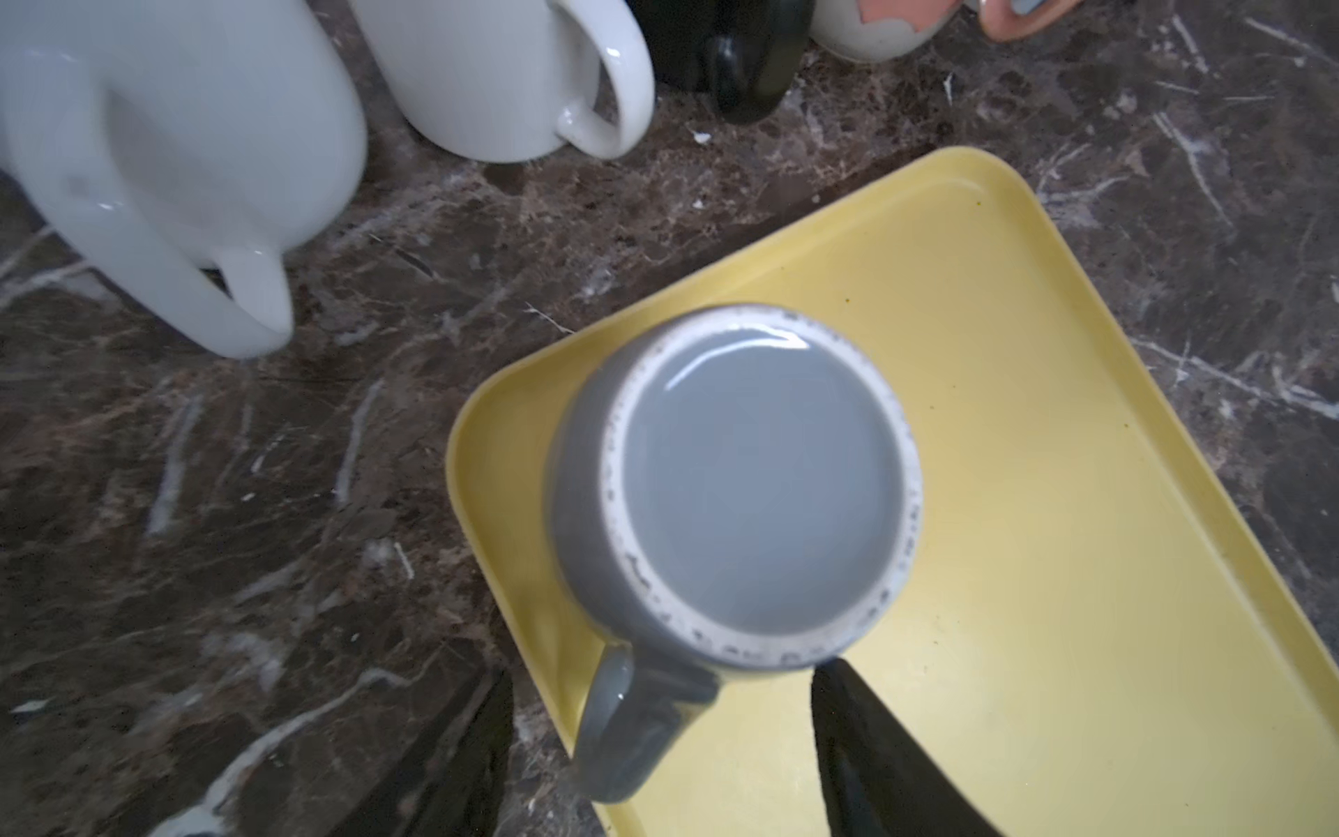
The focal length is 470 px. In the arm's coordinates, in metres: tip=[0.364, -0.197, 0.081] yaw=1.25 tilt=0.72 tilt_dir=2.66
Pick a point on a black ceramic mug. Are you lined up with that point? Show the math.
Black ceramic mug: pixel (727, 47)
Going straight down, the gripper lands at: (630, 628)
Offset right in the picture ≈ 0.030 m
Offset up in the picture ≈ 0.194 m
Picture right, in the arm's axes = (cos(yaw), sin(yaw)) = (cos(1.25), sin(1.25)) = (0.315, 0.949)
Picture up, in the arm's axes = (-sin(yaw), cos(yaw)) = (-0.949, 0.315)
Move = offset right × picture right + offset up × picture up = 0.030 × (0.315, 0.949) + 0.194 × (-0.949, 0.315) = (-0.175, 0.090) m
Goal = tip + move = (0.364, -0.197) + (-0.175, 0.090) = (0.189, -0.107) m
Length of the move = √((-0.175)² + 0.090²) = 0.197 m
Lined up (within 0.02 m)? 0.197 ≥ 0.02, so no
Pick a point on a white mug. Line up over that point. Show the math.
White mug: pixel (490, 68)
Going straight down, the gripper lands at: (630, 628)
Offset right in the picture ≈ -0.050 m
Offset up in the picture ≈ 0.159 m
Picture right, in the arm's axes = (cos(yaw), sin(yaw)) = (cos(1.25), sin(1.25)) = (0.315, 0.949)
Picture up, in the arm's axes = (-sin(yaw), cos(yaw)) = (-0.949, 0.315)
Move = offset right × picture right + offset up × picture up = -0.050 × (0.315, 0.949) + 0.159 × (-0.949, 0.315) = (-0.167, 0.003) m
Goal = tip + move = (0.364, -0.197) + (-0.167, 0.003) = (0.197, -0.194) m
Length of the move = √((-0.167)² + 0.003²) = 0.167 m
Lined up to begin with (within 0.02 m)? 0.167 ≥ 0.02, so no
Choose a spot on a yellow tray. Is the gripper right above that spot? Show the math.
Yellow tray: pixel (1095, 655)
Going straight down, the gripper lands at: (630, 628)
Offset right in the picture ≈ 0.186 m
Offset up in the picture ≈ -0.014 m
Picture right, in the arm's axes = (cos(yaw), sin(yaw)) = (cos(1.25), sin(1.25)) = (0.315, 0.949)
Picture up, in the arm's axes = (-sin(yaw), cos(yaw)) = (-0.949, 0.315)
Move = offset right × picture right + offset up × picture up = 0.186 × (0.315, 0.949) + (-0.014) × (-0.949, 0.315) = (0.072, 0.172) m
Goal = tip + move = (0.364, -0.197) + (0.072, 0.172) = (0.436, -0.025) m
Length of the move = √(0.072² + 0.172²) = 0.186 m
Lined up (within 0.02 m)? 0.186 ≥ 0.02, so no
